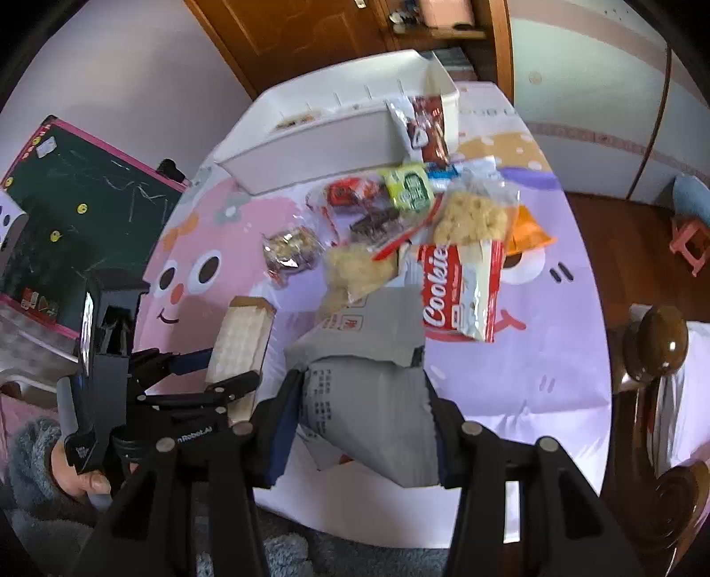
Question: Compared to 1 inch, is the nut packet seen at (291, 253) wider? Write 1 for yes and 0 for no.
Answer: 1

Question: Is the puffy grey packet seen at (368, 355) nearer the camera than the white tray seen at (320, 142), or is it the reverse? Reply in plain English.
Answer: Looking at the puffy grey packet seen at (368, 355) and the white tray seen at (320, 142), what sits nearer the lens is the puffy grey packet.

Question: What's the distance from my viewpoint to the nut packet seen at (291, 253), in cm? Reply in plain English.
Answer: Measured from the camera, the nut packet seen at (291, 253) is 24.6 centimetres away.

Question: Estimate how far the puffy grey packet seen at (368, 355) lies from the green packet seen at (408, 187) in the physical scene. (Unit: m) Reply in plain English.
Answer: The puffy grey packet seen at (368, 355) lies at a distance from the green packet seen at (408, 187) of about 0.188 metres.

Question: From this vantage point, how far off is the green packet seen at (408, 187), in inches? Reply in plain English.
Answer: From where the picture was taken, the green packet seen at (408, 187) is about 9.2 inches away.

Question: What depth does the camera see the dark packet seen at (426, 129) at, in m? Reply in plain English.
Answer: In camera coordinates, the dark packet seen at (426, 129) has a depth of 0.212 metres.

